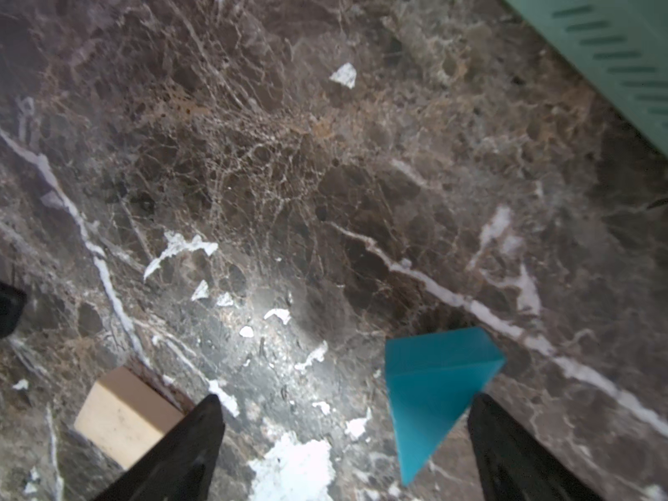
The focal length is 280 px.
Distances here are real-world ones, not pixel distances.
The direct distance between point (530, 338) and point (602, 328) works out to 2.8 cm.
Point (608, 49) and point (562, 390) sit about 12.1 cm from each other.
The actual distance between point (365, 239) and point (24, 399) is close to 21.3 cm.
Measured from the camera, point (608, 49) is 8.7 cm away.
